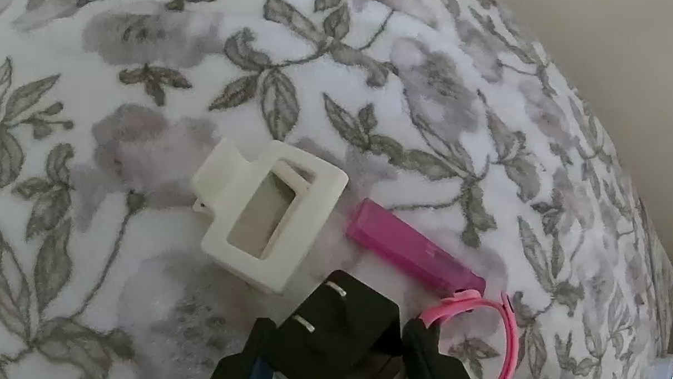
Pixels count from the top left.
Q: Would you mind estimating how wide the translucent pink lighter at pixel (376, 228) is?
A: 2.0 cm
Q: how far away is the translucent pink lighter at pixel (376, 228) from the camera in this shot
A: 15.3 cm
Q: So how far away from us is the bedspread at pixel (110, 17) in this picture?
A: 12.5 cm
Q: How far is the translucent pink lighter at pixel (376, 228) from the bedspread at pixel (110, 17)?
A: 18.4 cm
